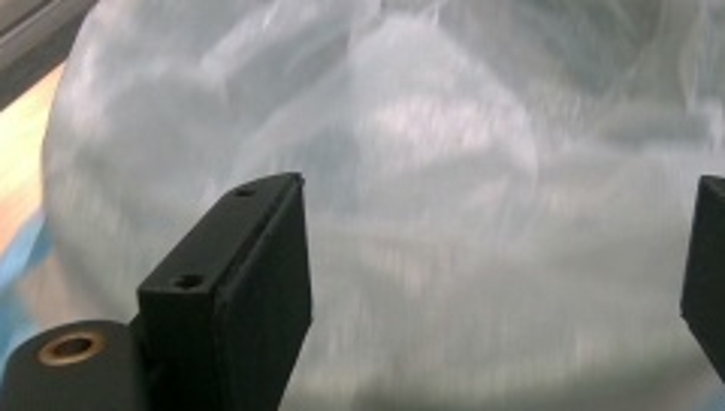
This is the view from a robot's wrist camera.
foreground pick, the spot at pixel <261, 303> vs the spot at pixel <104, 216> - The spot at pixel <261, 303>
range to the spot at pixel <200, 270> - 8cm
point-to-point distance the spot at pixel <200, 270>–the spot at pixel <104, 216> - 10cm
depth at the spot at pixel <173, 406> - 8cm
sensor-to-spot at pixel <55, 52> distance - 174cm
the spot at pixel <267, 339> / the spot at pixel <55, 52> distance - 185cm
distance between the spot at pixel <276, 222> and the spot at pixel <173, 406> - 3cm
